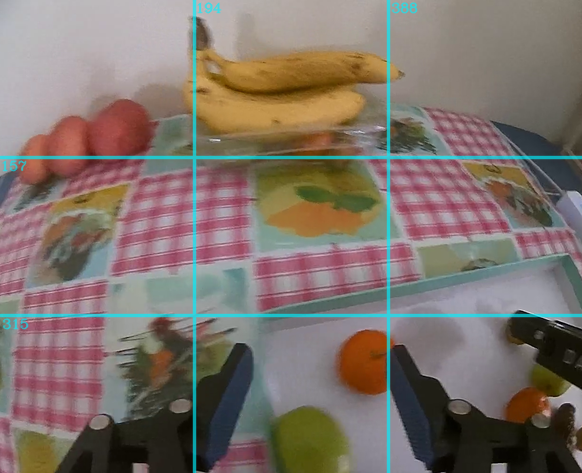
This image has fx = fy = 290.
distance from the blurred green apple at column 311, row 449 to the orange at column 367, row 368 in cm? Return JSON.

{"value_cm": 5.3}

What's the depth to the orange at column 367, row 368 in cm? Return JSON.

{"value_cm": 14.2}

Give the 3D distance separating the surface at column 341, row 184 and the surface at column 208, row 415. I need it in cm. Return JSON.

{"value_cm": 23.0}

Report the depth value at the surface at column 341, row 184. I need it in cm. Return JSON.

{"value_cm": 26.6}

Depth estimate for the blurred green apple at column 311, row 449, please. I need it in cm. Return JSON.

{"value_cm": 11.3}

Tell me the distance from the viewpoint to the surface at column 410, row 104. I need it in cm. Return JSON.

{"value_cm": 38.6}

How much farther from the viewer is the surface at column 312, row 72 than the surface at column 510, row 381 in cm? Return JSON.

{"value_cm": 9.4}

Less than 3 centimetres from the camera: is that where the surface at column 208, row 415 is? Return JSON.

{"value": false}

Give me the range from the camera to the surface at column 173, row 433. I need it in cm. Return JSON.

{"value_cm": 6.0}

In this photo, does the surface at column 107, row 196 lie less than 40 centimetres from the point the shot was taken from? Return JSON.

{"value": true}

